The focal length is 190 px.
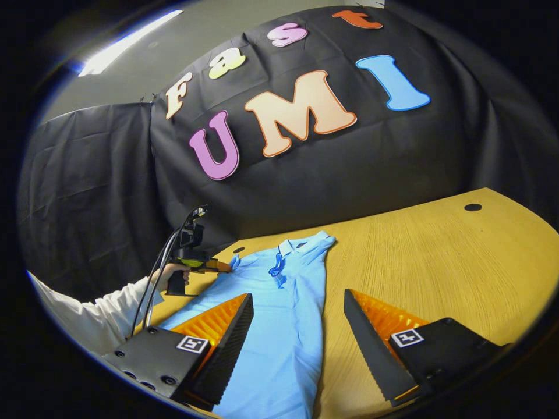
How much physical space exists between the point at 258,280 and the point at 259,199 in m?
0.401

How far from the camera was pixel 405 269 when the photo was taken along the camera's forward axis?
254mm

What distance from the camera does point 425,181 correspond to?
0.464m

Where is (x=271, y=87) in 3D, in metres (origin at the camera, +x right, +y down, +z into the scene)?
(-0.045, -0.546, 0.586)

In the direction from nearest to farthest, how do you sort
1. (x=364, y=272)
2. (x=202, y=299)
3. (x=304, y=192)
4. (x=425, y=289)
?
1. (x=425, y=289)
2. (x=364, y=272)
3. (x=202, y=299)
4. (x=304, y=192)

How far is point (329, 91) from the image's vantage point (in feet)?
1.658

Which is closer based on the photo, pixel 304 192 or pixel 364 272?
pixel 364 272

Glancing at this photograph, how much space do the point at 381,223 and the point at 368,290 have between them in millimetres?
294

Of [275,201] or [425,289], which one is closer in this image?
[425,289]

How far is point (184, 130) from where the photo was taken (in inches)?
31.49

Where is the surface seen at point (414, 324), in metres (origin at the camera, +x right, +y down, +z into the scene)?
(0.076, 0.075, 0.065)

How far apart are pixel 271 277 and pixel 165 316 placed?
0.333m

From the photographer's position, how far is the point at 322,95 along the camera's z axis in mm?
521

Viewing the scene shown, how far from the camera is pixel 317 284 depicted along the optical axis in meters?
0.312

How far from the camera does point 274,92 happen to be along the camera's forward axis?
58.6cm

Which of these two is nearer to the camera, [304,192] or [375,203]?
[375,203]

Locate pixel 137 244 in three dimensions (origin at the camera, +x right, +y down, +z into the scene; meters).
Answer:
(-0.756, 0.199, 0.753)

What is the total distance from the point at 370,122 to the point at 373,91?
0.470ft

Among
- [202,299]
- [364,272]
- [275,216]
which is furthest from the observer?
[275,216]

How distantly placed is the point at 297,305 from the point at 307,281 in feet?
0.217

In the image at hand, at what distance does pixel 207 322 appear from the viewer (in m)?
0.091

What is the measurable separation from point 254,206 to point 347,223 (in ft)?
1.243

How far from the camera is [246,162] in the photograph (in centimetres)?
71.5
